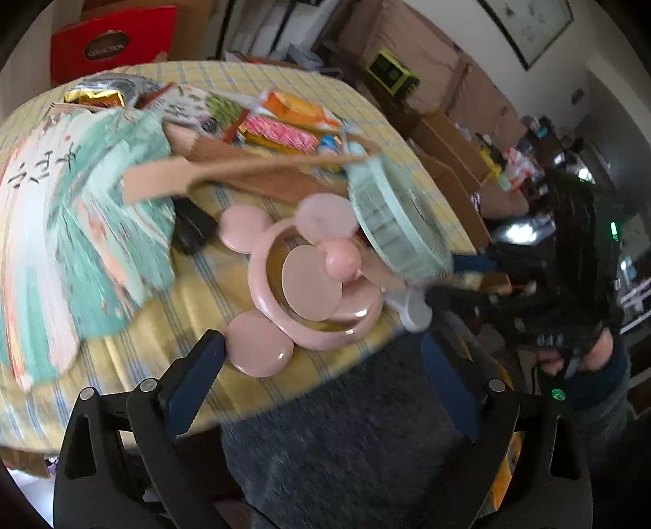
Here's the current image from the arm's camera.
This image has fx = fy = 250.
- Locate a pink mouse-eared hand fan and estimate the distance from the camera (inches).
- (x=313, y=285), 5.2 inches
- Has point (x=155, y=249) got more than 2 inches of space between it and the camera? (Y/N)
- Y
